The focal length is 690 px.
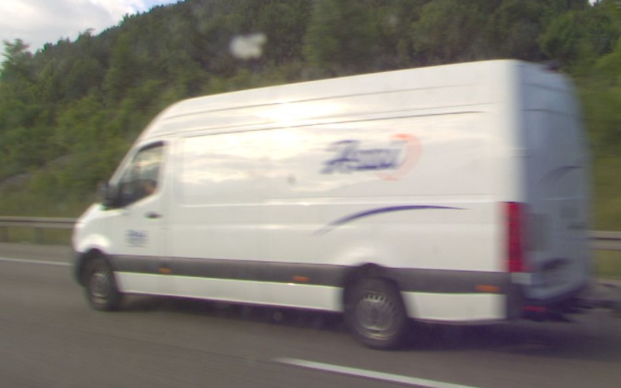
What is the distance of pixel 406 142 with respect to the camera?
6.33m

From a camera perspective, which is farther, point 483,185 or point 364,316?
point 364,316

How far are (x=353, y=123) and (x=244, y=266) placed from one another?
6.42ft

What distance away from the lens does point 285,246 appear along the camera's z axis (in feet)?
23.6

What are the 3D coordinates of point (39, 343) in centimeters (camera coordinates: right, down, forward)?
(-264, 143, 734)

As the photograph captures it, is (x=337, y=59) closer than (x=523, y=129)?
No

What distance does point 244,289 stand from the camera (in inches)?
300

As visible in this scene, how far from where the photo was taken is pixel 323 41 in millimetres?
33903

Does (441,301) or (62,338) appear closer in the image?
(441,301)

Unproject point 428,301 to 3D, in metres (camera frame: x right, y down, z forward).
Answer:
(1.05, 0.91, 6.01)

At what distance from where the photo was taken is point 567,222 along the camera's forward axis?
528 centimetres

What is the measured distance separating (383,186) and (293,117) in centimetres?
140

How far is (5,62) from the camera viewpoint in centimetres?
5649

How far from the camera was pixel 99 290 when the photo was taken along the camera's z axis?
430 inches

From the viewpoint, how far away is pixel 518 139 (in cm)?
560

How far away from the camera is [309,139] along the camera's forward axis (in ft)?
23.3

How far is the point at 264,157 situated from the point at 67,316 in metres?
3.28

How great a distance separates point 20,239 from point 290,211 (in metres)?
17.8

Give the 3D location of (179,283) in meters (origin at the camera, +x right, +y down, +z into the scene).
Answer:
(-1.47, 1.00, 8.32)

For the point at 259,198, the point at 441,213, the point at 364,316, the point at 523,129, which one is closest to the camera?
the point at 523,129

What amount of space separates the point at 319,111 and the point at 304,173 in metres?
0.62

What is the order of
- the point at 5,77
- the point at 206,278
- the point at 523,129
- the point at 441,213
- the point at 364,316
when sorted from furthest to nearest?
the point at 5,77 → the point at 206,278 → the point at 364,316 → the point at 441,213 → the point at 523,129

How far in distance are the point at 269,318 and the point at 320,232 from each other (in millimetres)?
1841
